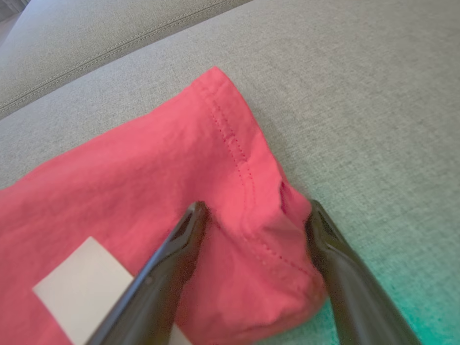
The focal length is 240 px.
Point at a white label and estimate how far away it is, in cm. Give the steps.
Location: (84, 281)
Endpoints: (55, 318), (118, 262)
Size in the image = √((118 - 55)² + (318 - 262)²) = 84 px
Actual size ≈ 2.9 cm
Distance = focal length · actual size / size in the image = 240 · 2.9 / 84 = 8.3 cm
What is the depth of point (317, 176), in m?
0.106
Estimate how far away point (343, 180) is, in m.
0.103
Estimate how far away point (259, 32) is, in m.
0.190
